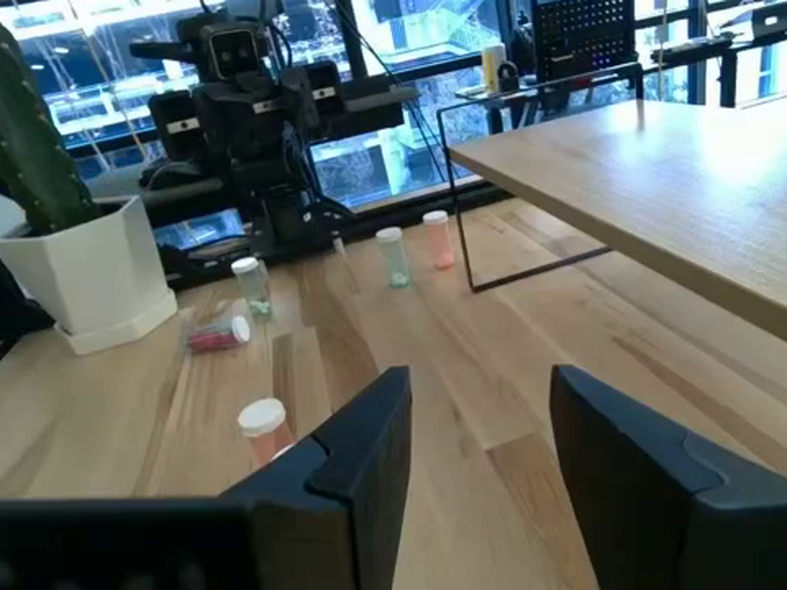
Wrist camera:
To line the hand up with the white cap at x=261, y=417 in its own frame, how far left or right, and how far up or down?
It's 4.5 inches to the left and 4.6 inches down in the gripper's frame.

